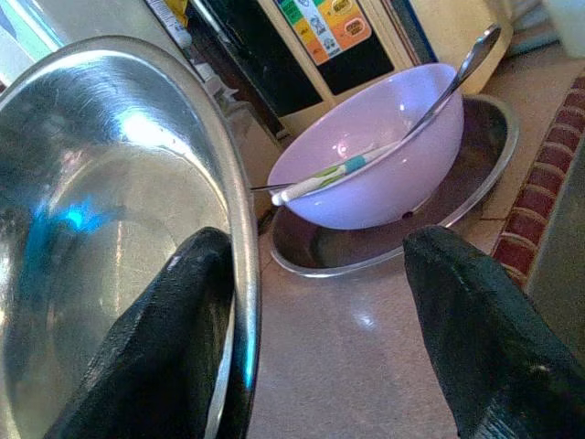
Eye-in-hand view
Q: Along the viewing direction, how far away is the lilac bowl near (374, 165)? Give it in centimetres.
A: 19.5 cm
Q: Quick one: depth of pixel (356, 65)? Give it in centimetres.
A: 30.7 cm
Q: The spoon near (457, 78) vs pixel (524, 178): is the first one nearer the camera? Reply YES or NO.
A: YES
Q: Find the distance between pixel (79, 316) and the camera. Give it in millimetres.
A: 151 mm
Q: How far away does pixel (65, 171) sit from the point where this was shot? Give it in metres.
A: 0.159 m
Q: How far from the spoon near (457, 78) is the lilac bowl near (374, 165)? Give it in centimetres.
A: 5.8 cm
